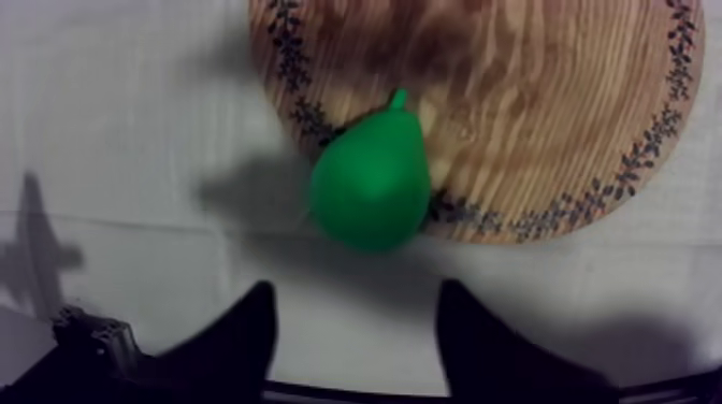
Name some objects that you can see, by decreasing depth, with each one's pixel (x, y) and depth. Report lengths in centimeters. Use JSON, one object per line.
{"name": "round wooden board", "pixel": [539, 119], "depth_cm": 24.4}
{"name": "green toy pear", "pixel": [371, 187], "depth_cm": 20.3}

